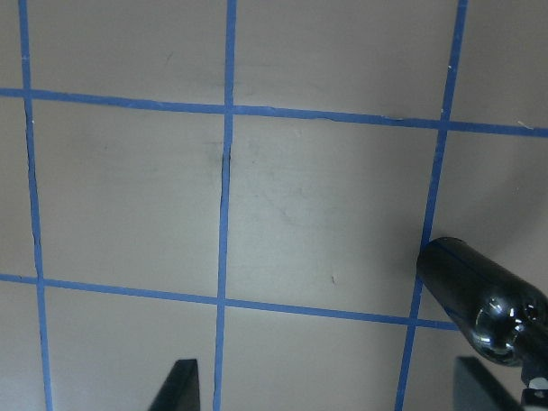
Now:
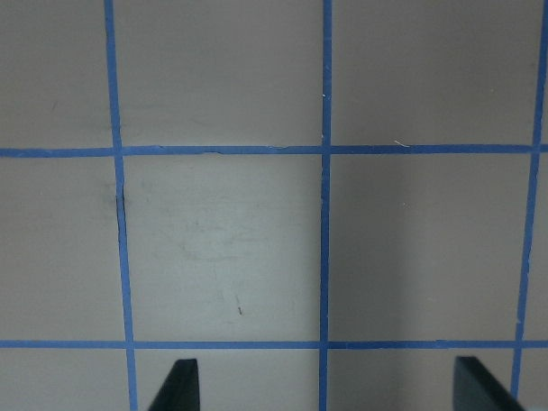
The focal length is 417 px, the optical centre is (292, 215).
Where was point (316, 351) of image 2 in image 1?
[404, 327]
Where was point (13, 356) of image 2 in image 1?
[108, 301]
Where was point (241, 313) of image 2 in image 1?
[333, 282]
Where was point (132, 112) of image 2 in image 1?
[247, 69]
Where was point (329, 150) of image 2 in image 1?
[447, 126]
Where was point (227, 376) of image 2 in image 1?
[312, 341]
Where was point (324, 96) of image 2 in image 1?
[450, 68]
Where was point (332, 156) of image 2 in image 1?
[449, 132]
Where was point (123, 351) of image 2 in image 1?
[215, 306]
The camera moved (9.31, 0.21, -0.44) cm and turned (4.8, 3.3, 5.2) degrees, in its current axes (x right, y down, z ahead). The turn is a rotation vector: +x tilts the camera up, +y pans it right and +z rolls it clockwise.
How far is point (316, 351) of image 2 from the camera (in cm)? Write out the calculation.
In image 1: (404, 327)
Lens distortion: small
With the camera's turn undone = (404, 327) rotated by (-4.8, -3.3, -5.2) degrees = (392, 354)
Parallax in x = 392 - 316 = 76 px
Pixels from centre = 392 - 292 = 100 px
Depth = (focal length × move right - pixels from centre × move ahead) / parallax = (417 × 9.31 - 100 × (-0.44)) / 76 = (3882.27 - (-44)) / 76 = 3926.27 / 76 = 51.7 cm
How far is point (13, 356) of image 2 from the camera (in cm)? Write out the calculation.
In image 1: (108, 301)
Lens distortion: small
With the camera's turn undone = (108, 301) rotated by (-4.8, -3.3, -5.2) degrees = (85, 360)
Parallax in x = 85 - 13 = 72 px
Pixels from centre = 85 - 292 = -207 px
Depth = (focal length × move right - pixels from centre × move ahead) / parallax = (417 × 9.31 - (-207) × (-0.44)) / 72 = (3882.27 - 91.08) / 72 = 3791.19 / 72 = 52.7 cm
